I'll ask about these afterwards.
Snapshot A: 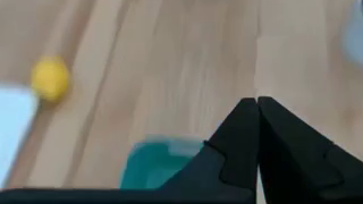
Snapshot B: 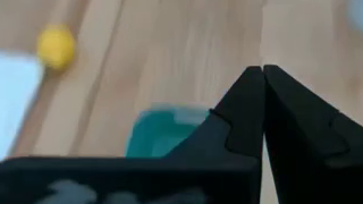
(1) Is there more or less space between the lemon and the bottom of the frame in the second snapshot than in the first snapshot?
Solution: more
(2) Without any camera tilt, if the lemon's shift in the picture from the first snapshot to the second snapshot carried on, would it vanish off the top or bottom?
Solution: top
